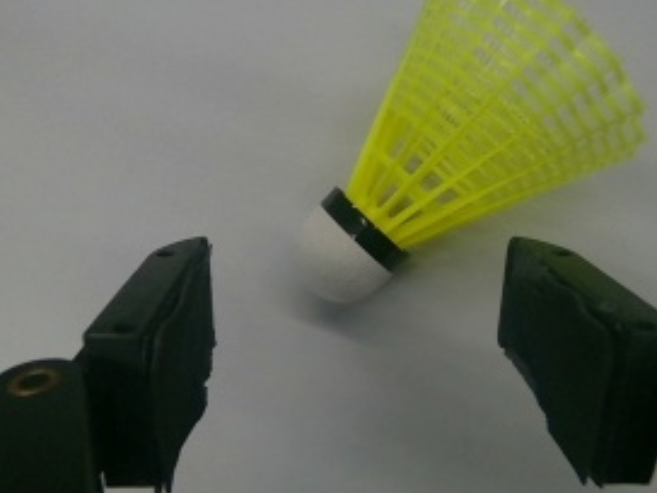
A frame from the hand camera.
> what is distance of the yellow shuttlecock located at (479, 131) to the camera
Give it in millimetres. A rough figure will do.
114
> what is distance of the spot at pixel (438, 254) to the camera
Give it in millimetres. A rough figure will do.
149
> what is distance of the spot at pixel (590, 247) to the camera
Give it in millimetres. A rough figure will do.
146
> what is distance of the spot at pixel (68, 165) to the camera
Give it in millimetres. A rough figure will do.
168
> what is distance of the spot at pixel (399, 18) to the camera
Give it in millimetres. A rough figure will do.
175
